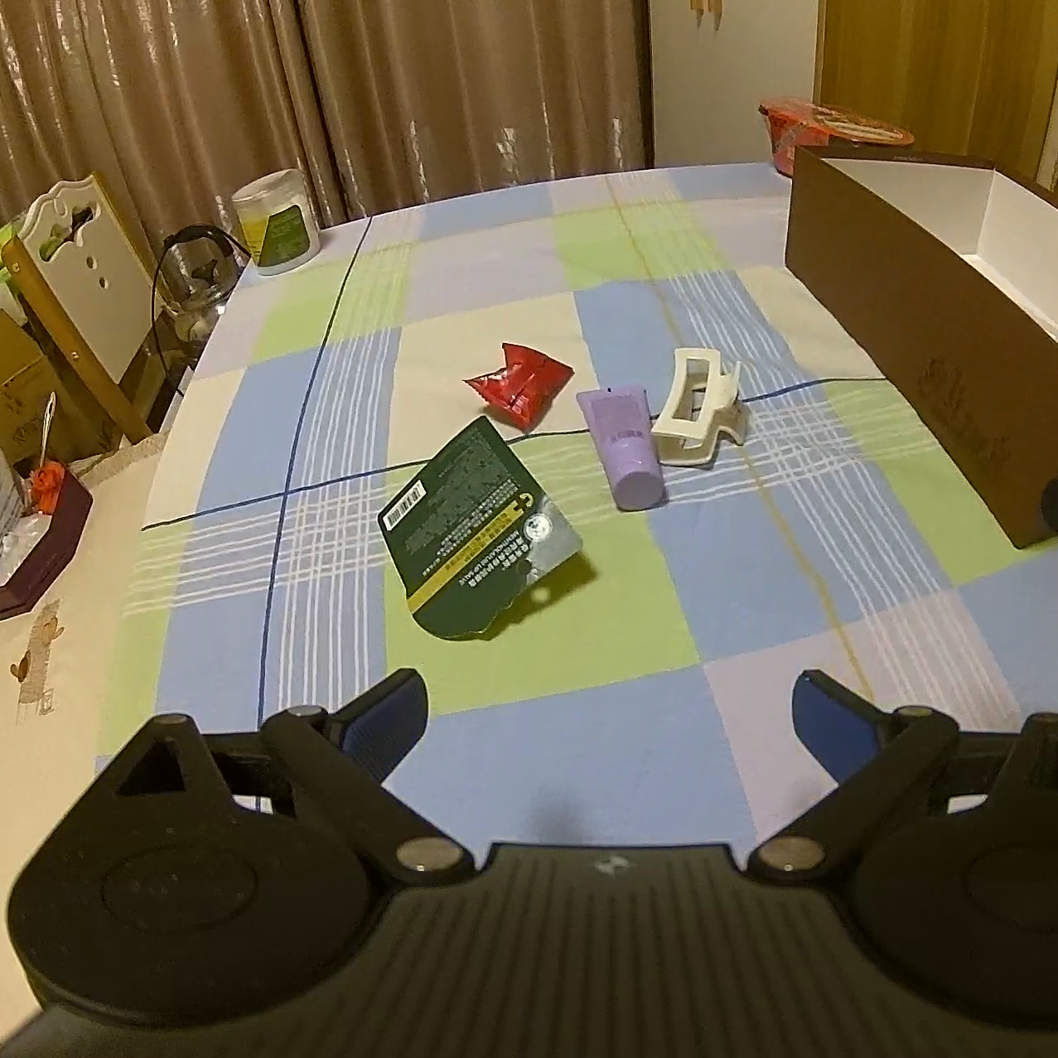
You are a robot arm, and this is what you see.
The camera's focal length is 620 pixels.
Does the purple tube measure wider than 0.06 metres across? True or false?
False
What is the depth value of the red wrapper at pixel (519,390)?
0.376 metres
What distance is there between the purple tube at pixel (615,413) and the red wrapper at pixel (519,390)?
0.064 metres
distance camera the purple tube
0.362 metres
